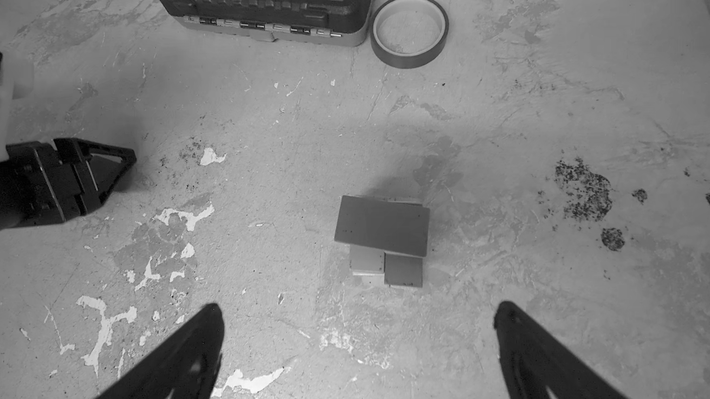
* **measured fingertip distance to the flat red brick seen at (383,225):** 9.0 centimeters
